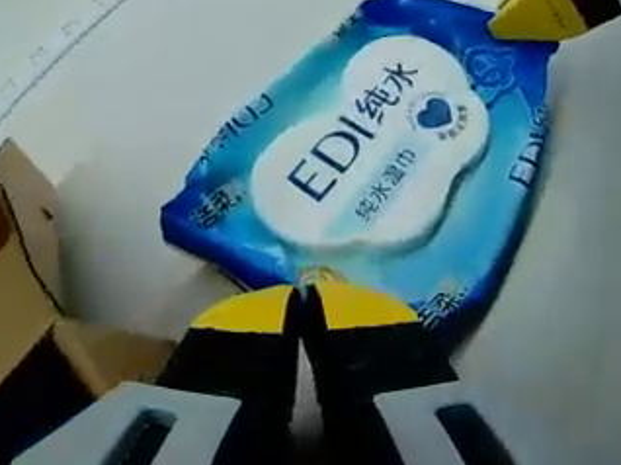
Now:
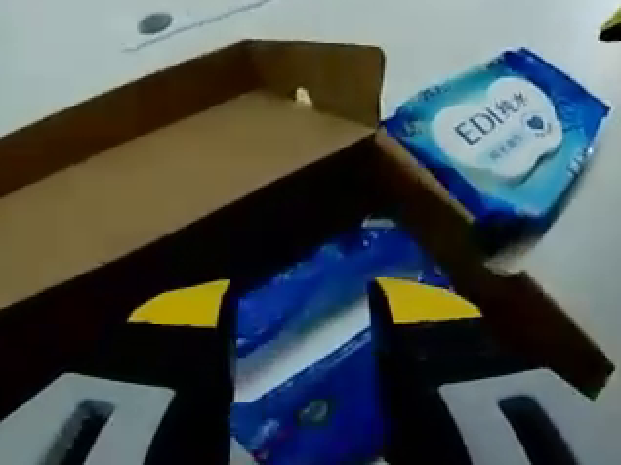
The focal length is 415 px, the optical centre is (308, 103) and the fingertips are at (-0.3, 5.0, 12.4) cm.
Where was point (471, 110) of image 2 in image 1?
[315, 130]
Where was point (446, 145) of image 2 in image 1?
[276, 217]
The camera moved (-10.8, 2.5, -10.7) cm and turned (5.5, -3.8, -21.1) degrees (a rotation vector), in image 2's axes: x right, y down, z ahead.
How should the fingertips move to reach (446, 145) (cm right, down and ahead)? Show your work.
In image 1: (276, 217)
Lens distortion: small
Corrected for the turn = (276, 217) rotated by (-5.5, 3.8, 21.1) degrees = (255, 245)
Shift in x = 255 - 446 = -191 px
Pixels from centre = 255 - 308 = -53 px
Depth = (focal length × move right - pixels from centre × move ahead) / shift = (415 × (-10.8) - (-53) × (-10.7)) / (-191) = (-4482 - 567.1) / (-191) = -5049.1 / (-191) = 26.4 cm
Right of the camera ≈ 9.2 cm
Down from the camera ≈ 2.8 cm
From the fingertips = (right, down, depth) - fingertips = (9.2, 2.8, 26.4) - (-0.3, 5.0, 12.4) = (9.5, -2.2, 14.0) cm
Would closing now pinch that exact spot? no
